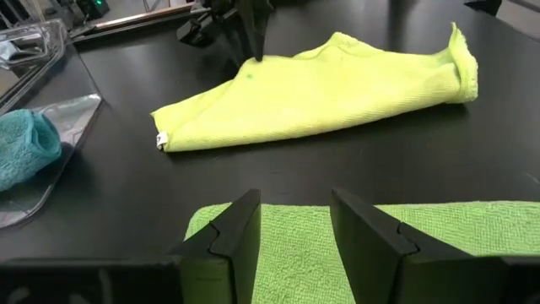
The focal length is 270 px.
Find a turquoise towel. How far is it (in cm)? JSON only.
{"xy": [30, 149], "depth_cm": 27.6}
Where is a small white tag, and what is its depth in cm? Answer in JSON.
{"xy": [162, 138], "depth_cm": 28.3}
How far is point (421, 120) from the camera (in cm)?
24.9
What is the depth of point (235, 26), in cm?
37.8
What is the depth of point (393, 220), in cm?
7.6
